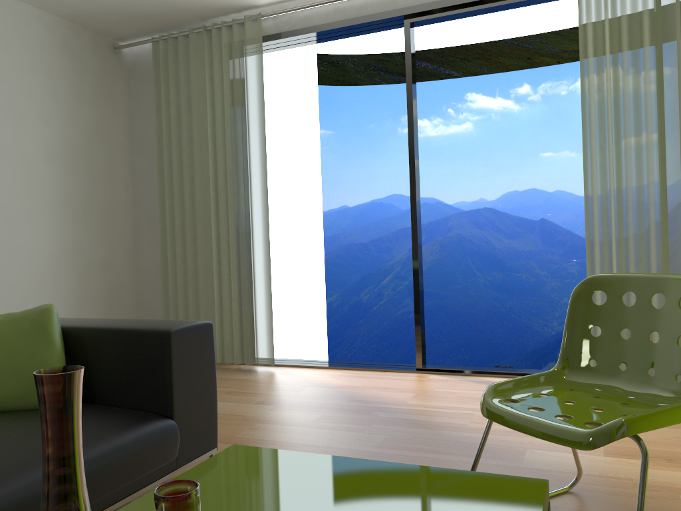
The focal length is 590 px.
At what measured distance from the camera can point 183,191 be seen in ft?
15.2

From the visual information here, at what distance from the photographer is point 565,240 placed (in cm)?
943

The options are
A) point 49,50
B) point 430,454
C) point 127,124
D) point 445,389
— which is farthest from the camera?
point 127,124

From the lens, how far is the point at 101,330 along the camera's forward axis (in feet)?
6.73

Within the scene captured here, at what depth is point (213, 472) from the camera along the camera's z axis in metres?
1.39

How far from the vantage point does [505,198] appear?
9.77 metres

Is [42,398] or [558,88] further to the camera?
[558,88]

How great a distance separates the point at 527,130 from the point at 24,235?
7880 mm

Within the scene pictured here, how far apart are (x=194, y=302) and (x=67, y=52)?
208cm

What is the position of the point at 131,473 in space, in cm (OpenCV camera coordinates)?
(-61, 63, 171)

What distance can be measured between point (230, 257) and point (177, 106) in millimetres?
1287

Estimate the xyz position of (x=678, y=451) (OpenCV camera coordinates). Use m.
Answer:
(1.36, 0.79, 2.37)

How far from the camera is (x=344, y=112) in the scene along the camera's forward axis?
10.2 m

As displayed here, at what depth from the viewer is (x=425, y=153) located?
1012cm

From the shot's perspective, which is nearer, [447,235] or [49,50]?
[49,50]

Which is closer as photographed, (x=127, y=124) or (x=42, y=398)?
(x=42, y=398)

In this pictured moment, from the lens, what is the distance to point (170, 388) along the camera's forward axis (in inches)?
76.5

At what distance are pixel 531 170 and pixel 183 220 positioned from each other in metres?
6.69

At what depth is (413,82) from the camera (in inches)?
159

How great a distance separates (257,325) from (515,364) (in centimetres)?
660

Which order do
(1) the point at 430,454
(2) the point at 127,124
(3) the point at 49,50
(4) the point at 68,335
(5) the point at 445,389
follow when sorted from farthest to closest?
(2) the point at 127,124 > (3) the point at 49,50 > (5) the point at 445,389 > (1) the point at 430,454 > (4) the point at 68,335

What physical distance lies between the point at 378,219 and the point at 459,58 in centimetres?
303

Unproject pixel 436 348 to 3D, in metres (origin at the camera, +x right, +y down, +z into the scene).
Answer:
(1.65, 1.61, 10.15)
